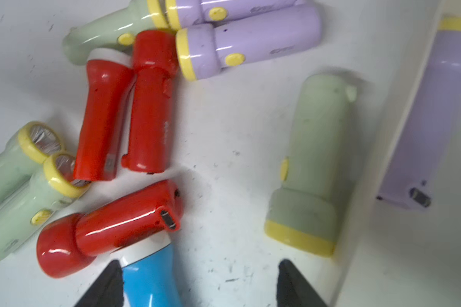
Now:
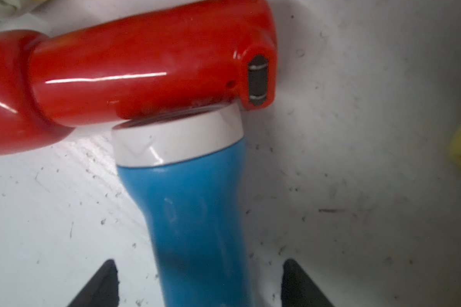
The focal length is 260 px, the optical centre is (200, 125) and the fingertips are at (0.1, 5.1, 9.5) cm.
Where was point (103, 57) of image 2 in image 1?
[106, 220]
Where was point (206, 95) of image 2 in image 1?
[148, 229]
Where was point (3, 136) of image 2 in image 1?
[64, 267]
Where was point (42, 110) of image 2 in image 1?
[81, 250]
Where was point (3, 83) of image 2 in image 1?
[65, 240]
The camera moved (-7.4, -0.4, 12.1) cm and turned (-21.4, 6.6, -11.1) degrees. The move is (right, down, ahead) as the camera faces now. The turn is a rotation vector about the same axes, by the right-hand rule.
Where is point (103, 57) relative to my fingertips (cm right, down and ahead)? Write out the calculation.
Match in image 1: (106, 220)
Lens distortion: small, but non-square pixels can throw off triangulation
Depth by eye ≈ 9.0 cm
Right of the camera ≈ -3.3 cm
Down from the camera ≈ -2.2 cm
From the fingertips = (right, down, depth) - fingertips = (-3.3, -2.2, 9.0) - (0.1, 5.1, 9.5) = (-3.4, -7.3, -0.5) cm
Between the fingers? no
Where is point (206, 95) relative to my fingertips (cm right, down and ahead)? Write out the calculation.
Match in image 1: (148, 229)
Lens distortion: small
With the camera's turn undone = (148, 229) rotated by (21.4, -6.6, 11.1) degrees = (111, 115)
Parallax in x = 111 - 206 = -95 px
Pixels from centre = 111 - 200 = -89 px
Depth = (focal length * move right - pixels from centre * move ahead) / parallax = (260 * (-7.4) - (-89) * 12.1) / (-95) = (-1924 - (-1076.9)) / (-95) = -847.1 / (-95) = 8.9 cm
Right of the camera = (x - centre x) * depth / focal length = (206 - 200) * 8.9 / 260 = 0.2 cm
Down from the camera = (y - centre y) * depth / focal length = (95 - 125) * 8.9 / 260 = -1.0 cm
From the fingertips = (right, down, depth) - fingertips = (0.2, -1.0, 8.9) - (0.1, 5.1, 9.5) = (0.1, -6.1, -0.6) cm
Between the fingers? no
